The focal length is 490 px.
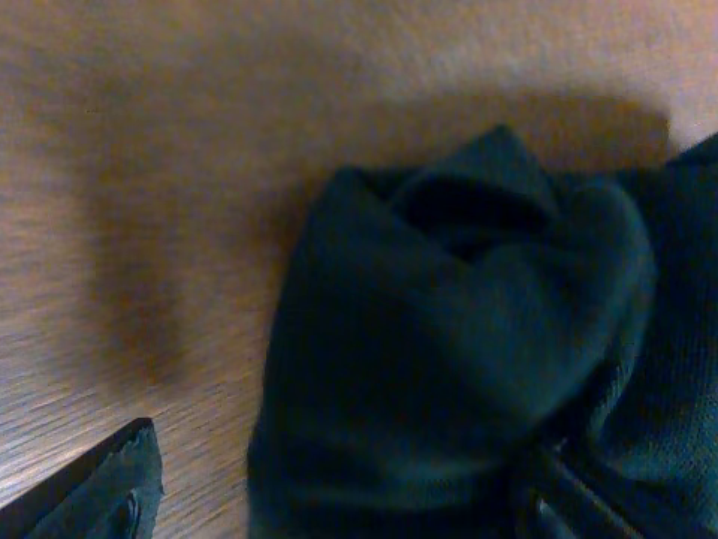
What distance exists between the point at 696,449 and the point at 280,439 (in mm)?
80

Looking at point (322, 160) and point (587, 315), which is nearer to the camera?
point (587, 315)

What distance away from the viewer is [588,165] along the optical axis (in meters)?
0.159

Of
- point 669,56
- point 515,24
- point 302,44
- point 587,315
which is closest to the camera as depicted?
point 587,315

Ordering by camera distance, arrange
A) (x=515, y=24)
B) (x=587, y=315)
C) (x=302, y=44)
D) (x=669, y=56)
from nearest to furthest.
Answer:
(x=587, y=315) < (x=302, y=44) < (x=515, y=24) < (x=669, y=56)

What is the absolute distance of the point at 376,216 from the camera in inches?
4.29

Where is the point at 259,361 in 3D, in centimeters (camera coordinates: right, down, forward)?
(-2.5, 2.3, 11.8)

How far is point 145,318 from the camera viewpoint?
10.5cm

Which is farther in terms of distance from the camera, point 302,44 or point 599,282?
point 302,44

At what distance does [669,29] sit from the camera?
0.168 meters

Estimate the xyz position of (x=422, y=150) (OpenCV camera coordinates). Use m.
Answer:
(0.017, -0.032, 0.131)

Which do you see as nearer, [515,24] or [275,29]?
[275,29]

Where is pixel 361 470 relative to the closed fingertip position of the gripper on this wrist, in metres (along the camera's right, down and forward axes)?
(0.006, 0.006, 0.001)

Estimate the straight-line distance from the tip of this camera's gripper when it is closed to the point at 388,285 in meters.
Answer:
0.033

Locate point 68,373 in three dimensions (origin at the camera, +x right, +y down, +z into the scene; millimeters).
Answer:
(-62, 22, 100)

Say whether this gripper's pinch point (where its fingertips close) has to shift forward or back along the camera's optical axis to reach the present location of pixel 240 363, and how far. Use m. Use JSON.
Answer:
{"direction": "forward", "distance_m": 0.021}

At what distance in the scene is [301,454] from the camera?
102 mm

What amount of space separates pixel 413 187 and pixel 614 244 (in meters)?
0.044

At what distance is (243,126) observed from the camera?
11.0 centimetres

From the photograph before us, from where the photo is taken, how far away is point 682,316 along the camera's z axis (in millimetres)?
96

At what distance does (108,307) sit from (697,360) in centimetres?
11.8

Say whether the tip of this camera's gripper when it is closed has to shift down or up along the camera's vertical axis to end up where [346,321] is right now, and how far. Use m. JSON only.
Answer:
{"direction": "up", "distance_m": 0.023}

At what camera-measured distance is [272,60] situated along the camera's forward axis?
11.1 centimetres

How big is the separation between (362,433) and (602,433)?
4.4cm

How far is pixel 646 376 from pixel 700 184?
44mm

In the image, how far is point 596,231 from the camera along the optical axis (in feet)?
0.328

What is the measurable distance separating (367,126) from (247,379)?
0.229 feet
